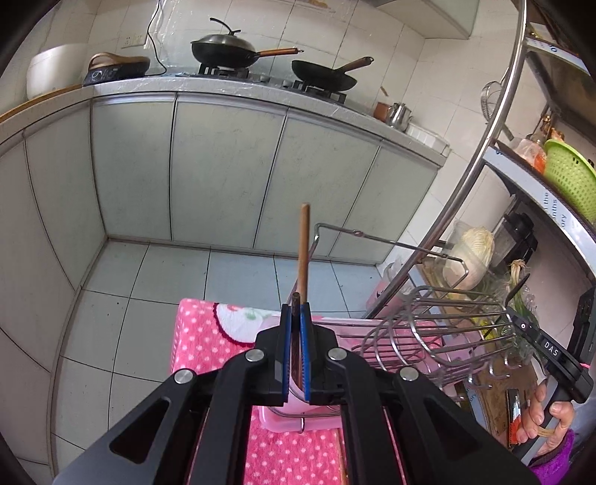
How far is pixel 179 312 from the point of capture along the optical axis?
320 millimetres

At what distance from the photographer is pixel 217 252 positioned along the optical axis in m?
1.10

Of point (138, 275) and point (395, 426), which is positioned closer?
point (395, 426)

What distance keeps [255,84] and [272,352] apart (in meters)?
0.80

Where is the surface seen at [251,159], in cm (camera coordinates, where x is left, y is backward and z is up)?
(16.6, -79.0, 34.5)

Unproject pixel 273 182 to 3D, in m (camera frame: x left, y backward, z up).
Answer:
(0.089, -0.874, 0.278)

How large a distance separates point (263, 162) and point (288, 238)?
406mm

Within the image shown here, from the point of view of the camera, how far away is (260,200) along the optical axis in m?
0.92

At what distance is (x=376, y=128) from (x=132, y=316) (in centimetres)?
119.6

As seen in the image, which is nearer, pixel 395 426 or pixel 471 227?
pixel 395 426

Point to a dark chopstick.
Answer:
(295, 299)

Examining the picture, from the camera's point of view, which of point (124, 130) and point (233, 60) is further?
point (233, 60)

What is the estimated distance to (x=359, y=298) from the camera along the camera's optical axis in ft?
3.83

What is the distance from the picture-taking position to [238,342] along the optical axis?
1.020 ft

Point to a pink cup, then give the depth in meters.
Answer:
[298, 405], 0.182 meters

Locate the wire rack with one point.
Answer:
[428, 328]

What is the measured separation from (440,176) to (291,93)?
0.80 meters

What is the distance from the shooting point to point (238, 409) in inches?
2.13

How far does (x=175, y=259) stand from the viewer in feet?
3.22

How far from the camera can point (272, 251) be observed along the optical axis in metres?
1.14
